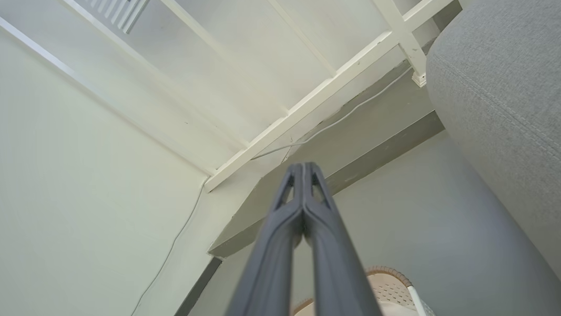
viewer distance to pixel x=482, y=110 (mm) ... 256
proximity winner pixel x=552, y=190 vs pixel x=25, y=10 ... pixel x=552, y=190
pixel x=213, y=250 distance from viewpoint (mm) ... 1053
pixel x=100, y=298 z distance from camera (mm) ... 891
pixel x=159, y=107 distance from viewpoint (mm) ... 923
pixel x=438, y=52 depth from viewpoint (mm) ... 345
